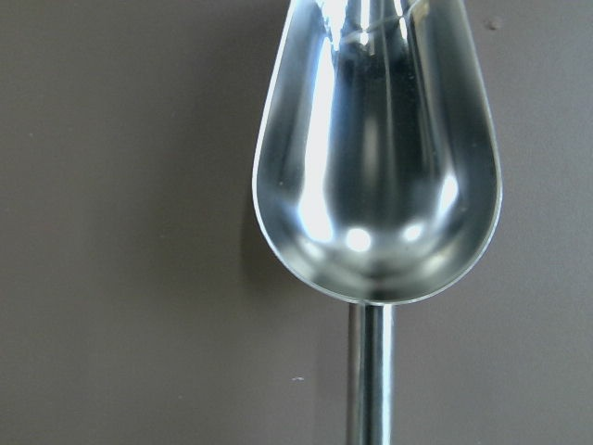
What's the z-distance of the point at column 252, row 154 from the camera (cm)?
Approximately 21.0 centimetres

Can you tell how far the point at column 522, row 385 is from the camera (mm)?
Approximately 214 millimetres

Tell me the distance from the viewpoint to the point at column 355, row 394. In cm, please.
Approximately 21.3 centimetres

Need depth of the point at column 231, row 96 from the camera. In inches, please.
Approximately 8.2 inches

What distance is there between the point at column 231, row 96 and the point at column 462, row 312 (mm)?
Approximately 156 millimetres

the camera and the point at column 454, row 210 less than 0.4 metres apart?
Yep

